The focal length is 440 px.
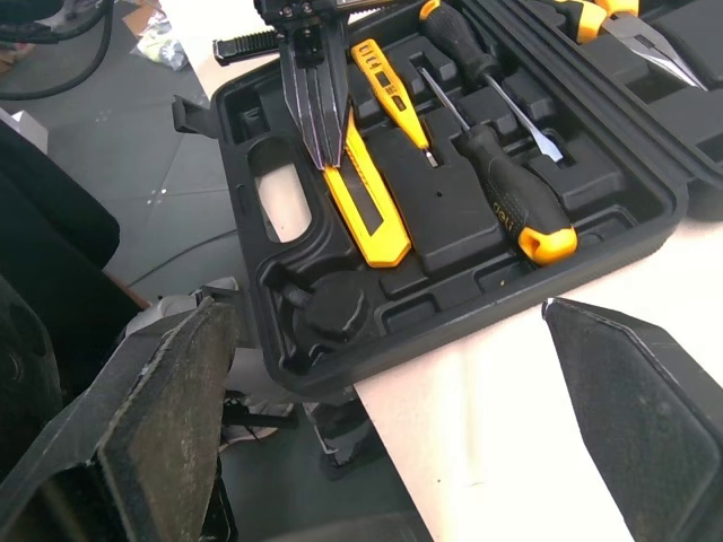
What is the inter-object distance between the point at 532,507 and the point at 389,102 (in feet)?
0.706

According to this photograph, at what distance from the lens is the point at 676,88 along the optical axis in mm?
215

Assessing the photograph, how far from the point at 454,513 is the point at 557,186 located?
146mm

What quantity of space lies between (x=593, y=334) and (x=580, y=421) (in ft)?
0.062

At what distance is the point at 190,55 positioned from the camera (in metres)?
0.397

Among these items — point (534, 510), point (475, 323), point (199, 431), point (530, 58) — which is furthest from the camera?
point (530, 58)

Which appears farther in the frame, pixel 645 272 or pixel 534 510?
pixel 645 272

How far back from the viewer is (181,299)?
0.420 metres

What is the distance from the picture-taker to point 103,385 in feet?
0.205

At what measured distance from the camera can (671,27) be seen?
227mm

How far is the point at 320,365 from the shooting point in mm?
192

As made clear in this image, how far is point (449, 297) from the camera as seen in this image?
201 millimetres

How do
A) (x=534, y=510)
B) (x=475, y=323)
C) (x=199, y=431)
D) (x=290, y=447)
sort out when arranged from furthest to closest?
(x=290, y=447) → (x=475, y=323) → (x=534, y=510) → (x=199, y=431)

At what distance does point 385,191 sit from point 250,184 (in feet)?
0.259

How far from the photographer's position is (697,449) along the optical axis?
0.185 ft

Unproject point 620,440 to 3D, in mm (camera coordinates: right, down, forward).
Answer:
(43, 28, 73)

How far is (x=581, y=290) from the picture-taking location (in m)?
0.194

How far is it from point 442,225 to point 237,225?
10.6 cm

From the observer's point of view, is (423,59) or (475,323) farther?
(423,59)

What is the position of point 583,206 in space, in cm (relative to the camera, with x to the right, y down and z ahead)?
(10.1, -3.0, 20.0)

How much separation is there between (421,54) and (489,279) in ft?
0.532

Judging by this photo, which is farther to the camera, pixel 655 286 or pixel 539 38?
pixel 539 38

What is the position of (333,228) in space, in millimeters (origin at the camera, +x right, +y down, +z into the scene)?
(-14, -22, 230)
